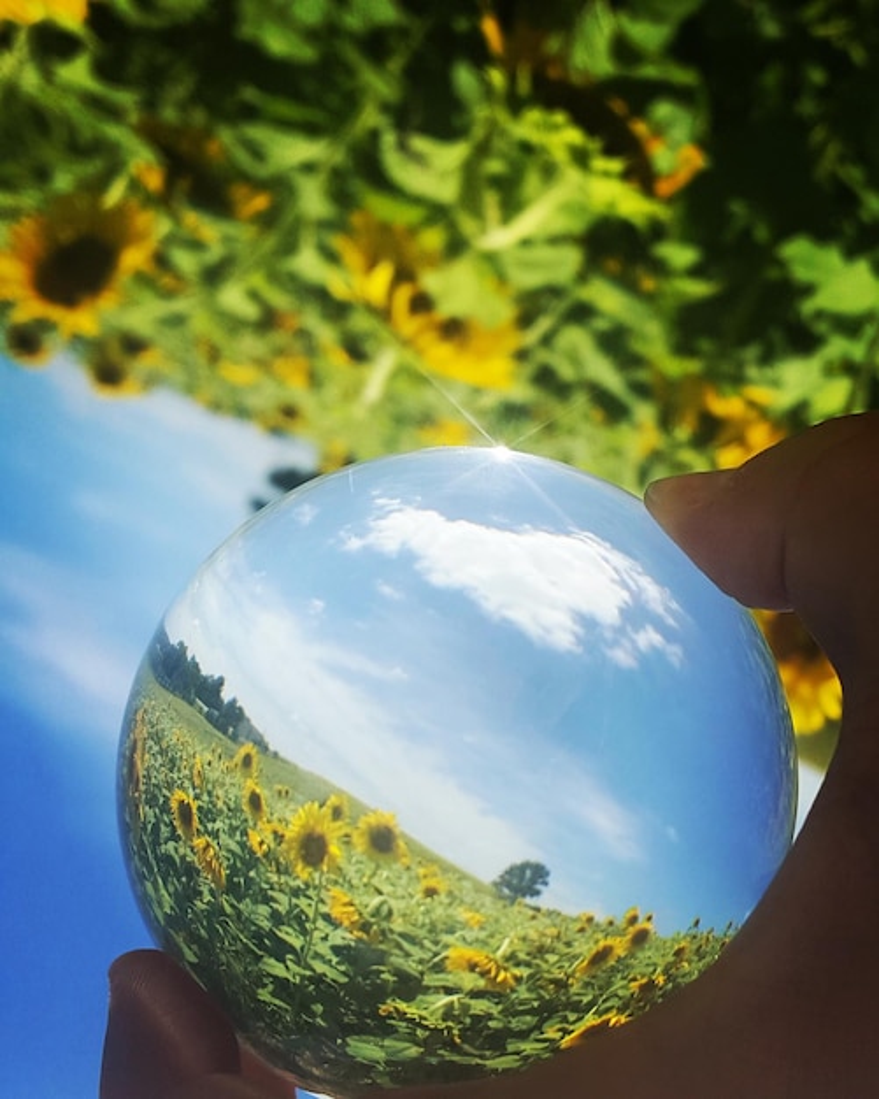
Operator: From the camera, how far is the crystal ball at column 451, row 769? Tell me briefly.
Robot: Maybe 17.2 cm.
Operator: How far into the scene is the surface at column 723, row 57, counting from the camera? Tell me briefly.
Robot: About 24.5 cm from the camera.
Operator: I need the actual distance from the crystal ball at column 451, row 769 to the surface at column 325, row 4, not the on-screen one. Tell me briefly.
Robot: Around 12.7 cm, point to point.
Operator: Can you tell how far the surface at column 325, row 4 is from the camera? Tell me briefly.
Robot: Maybe 24.1 cm.
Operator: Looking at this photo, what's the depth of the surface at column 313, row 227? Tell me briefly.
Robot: Roughly 25.7 cm.
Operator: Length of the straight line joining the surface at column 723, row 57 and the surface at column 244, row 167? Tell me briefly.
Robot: Approximately 7.6 cm.
